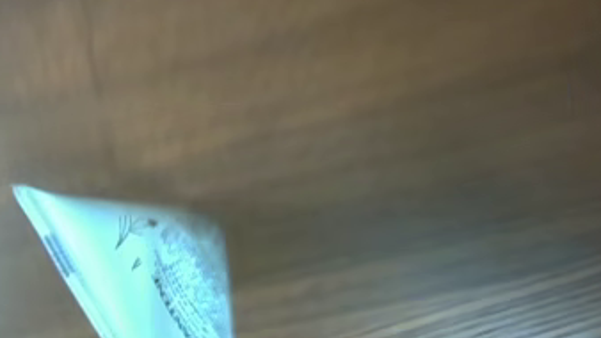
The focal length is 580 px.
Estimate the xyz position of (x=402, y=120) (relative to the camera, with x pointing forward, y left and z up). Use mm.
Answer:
(324, -54, 26)

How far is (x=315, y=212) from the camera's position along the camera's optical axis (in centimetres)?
31.4

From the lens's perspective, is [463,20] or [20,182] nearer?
[20,182]

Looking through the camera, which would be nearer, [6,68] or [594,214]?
[6,68]

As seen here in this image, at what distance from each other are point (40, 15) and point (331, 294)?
216mm

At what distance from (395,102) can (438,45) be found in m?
0.039

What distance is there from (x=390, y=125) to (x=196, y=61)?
0.361 ft

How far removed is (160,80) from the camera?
303 mm

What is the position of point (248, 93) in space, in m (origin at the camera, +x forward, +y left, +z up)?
(0.311, 0.029, 0.040)

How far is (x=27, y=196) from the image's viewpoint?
11.37 inches

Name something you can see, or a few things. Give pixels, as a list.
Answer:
- white squeeze tube [164, 301]

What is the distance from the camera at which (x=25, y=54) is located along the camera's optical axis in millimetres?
292

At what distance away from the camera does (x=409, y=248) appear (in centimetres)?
32.2

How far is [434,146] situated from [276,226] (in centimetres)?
9.6

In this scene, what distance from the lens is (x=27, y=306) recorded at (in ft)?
0.942

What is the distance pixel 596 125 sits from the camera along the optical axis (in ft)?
1.123

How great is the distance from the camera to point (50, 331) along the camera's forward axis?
0.289 metres
